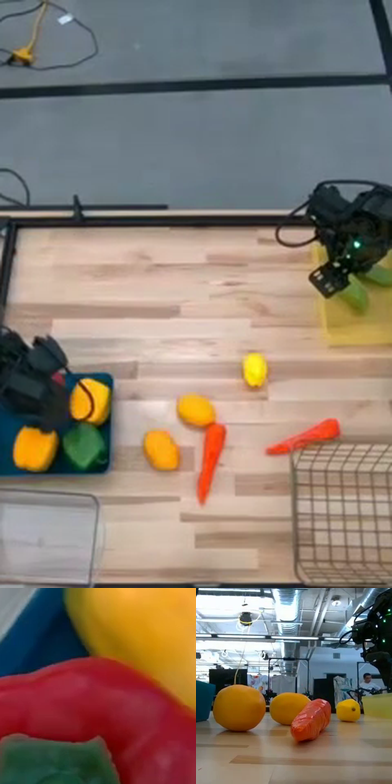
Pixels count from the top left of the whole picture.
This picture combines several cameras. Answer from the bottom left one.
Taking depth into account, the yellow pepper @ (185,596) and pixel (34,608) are 87 millimetres apart.
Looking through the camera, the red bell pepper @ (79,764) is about 72 millimetres away.
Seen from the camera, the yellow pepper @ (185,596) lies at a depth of 132 millimetres.
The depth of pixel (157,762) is 75 millimetres.
